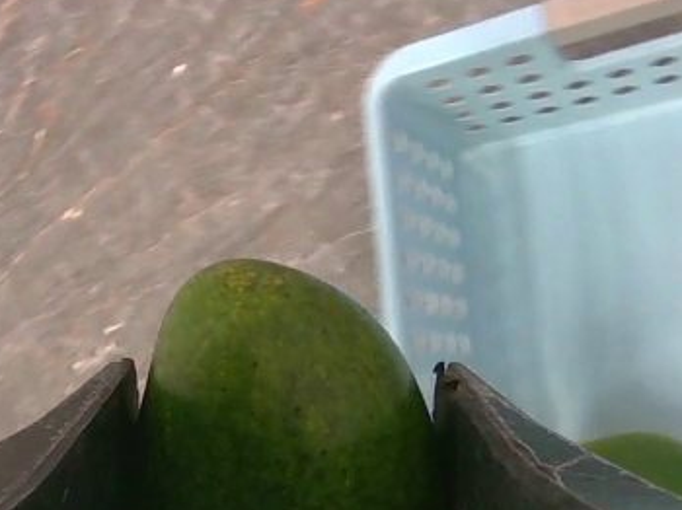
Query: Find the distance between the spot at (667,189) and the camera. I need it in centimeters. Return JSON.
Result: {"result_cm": 30.5}
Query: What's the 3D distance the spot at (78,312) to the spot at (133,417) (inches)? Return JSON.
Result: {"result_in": 12.8}
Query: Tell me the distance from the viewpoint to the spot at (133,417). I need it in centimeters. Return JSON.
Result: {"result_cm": 13.2}
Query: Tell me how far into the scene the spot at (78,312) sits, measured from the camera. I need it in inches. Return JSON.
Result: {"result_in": 17.1}
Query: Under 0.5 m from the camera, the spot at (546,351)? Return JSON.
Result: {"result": true}
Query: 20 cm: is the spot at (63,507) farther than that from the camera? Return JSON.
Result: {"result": false}
